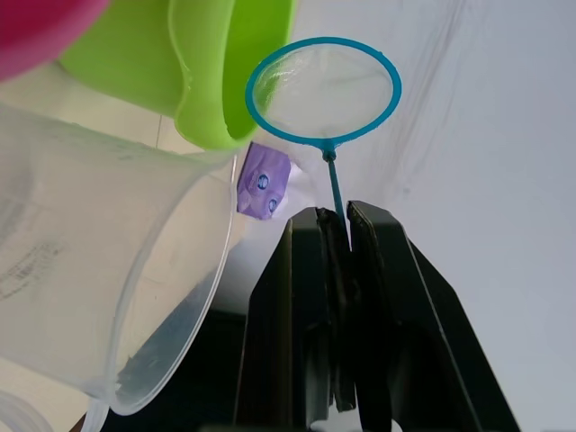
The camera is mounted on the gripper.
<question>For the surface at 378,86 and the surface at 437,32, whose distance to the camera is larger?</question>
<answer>the surface at 437,32</answer>
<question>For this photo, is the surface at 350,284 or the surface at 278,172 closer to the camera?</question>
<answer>the surface at 350,284</answer>
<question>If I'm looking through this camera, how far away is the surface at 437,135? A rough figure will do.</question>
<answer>0.65 metres</answer>
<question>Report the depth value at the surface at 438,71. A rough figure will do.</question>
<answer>0.62 metres</answer>
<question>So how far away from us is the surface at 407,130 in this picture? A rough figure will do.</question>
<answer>0.66 metres</answer>
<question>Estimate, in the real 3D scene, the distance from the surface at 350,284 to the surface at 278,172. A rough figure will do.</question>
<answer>0.56 metres</answer>
